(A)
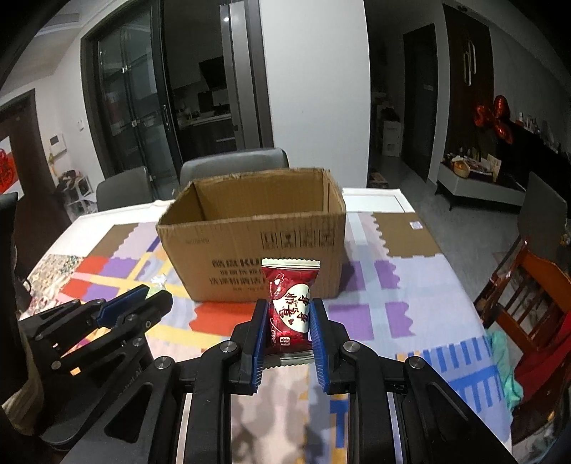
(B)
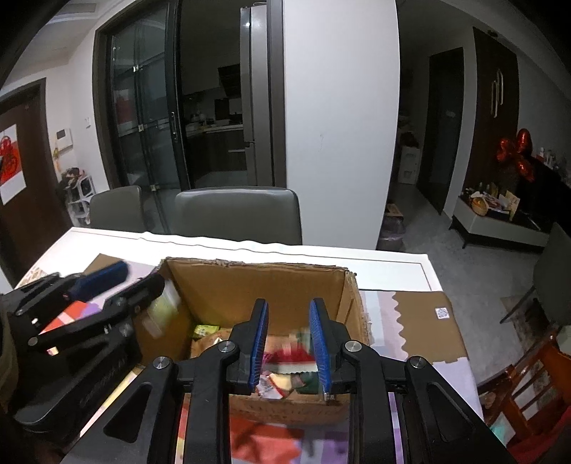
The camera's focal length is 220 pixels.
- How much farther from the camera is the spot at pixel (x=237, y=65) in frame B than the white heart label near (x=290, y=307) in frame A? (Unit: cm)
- 222.4 cm
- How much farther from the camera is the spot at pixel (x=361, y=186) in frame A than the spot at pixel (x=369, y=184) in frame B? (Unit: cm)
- 23.2 cm
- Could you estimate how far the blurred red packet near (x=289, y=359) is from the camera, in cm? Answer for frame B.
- Roughly 28.0 cm
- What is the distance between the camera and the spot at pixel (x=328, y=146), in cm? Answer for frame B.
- Roughly 108.0 cm
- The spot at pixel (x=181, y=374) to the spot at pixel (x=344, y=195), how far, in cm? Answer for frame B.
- Roughly 127.3 cm
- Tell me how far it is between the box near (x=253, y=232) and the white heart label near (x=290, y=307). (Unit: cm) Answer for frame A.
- Roughly 14.4 cm
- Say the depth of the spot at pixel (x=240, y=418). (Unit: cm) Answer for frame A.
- Roughly 19.6 cm
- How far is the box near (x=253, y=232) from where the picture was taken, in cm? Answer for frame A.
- Roughly 24.2 cm
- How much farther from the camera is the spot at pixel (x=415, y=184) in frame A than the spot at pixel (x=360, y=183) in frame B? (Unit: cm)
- 110.3 cm
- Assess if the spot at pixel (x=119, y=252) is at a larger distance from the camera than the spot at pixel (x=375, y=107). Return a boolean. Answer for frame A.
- False
